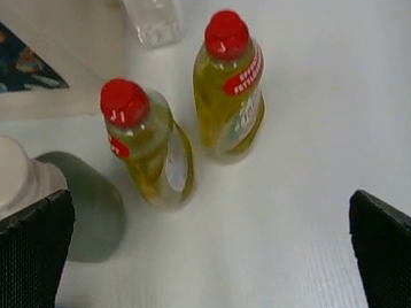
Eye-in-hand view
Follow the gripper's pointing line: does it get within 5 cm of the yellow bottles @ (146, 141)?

no

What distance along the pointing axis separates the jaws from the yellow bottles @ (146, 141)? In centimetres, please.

Estimated 11.2 cm.

